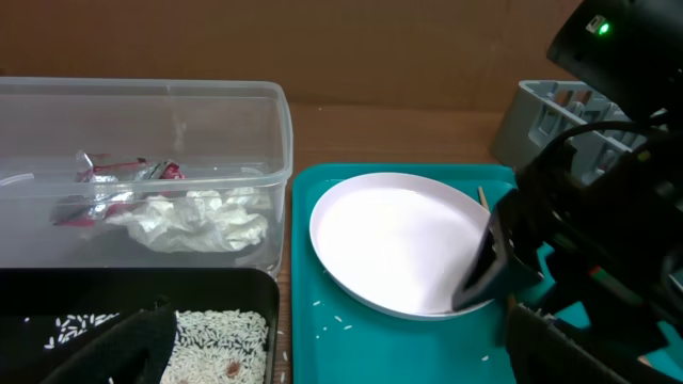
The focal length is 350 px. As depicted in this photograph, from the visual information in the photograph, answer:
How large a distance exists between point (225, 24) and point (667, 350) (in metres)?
0.629

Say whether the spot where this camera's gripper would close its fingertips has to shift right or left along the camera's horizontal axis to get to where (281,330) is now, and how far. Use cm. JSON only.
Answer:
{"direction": "left", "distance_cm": 4.4}

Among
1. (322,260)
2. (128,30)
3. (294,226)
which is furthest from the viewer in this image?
(128,30)

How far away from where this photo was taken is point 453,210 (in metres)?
0.373

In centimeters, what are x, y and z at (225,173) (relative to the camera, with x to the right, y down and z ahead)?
(-13.4, -2.3, 39.9)

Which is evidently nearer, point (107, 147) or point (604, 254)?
point (604, 254)

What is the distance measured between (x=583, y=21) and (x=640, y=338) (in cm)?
16.2

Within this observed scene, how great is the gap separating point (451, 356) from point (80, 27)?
25.69 inches

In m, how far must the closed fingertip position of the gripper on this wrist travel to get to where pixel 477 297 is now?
0.160

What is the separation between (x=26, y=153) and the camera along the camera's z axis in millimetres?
362

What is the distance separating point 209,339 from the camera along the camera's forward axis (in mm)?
240

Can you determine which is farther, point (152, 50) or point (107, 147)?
point (152, 50)

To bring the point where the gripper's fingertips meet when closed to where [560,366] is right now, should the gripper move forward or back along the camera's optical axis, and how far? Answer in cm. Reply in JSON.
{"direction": "back", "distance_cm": 2.2}

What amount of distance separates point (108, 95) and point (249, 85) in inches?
5.49

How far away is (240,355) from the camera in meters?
0.234

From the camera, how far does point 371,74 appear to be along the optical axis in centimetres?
58.4

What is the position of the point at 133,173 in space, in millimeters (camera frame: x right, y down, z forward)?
(-182, -17, 300)

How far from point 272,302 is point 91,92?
0.283m

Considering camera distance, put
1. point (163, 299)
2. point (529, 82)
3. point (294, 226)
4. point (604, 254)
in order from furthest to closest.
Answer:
point (529, 82) > point (294, 226) > point (163, 299) > point (604, 254)

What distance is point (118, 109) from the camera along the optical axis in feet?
1.162

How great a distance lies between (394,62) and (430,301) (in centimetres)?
42.3

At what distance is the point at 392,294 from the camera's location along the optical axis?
0.932ft

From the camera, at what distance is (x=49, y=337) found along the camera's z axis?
9.19 inches

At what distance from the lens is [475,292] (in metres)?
0.227

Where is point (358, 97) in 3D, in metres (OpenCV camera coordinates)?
(0.027, -0.167, 0.606)

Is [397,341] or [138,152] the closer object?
[397,341]

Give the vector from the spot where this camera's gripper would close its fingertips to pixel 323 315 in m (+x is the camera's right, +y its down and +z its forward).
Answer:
(-0.013, 0.061, 0.173)
